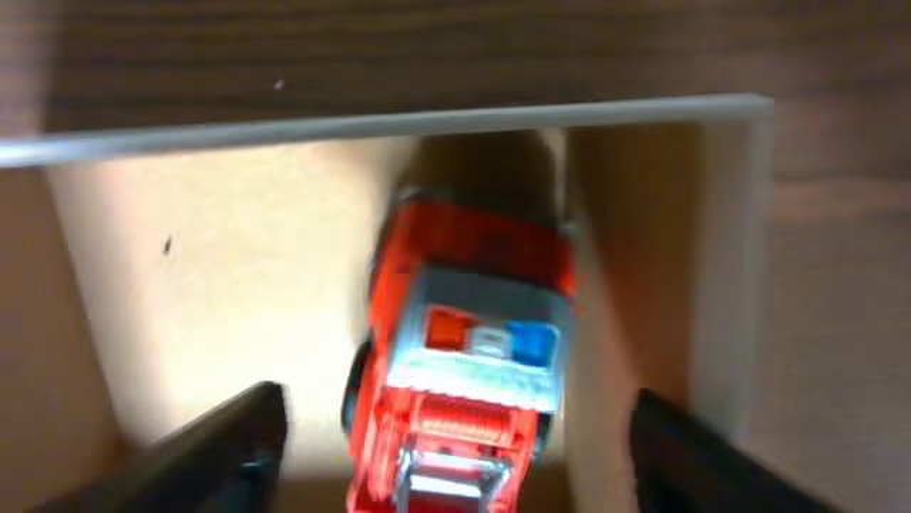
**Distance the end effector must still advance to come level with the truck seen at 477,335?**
0.6 in.

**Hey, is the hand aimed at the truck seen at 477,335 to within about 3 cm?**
Yes.

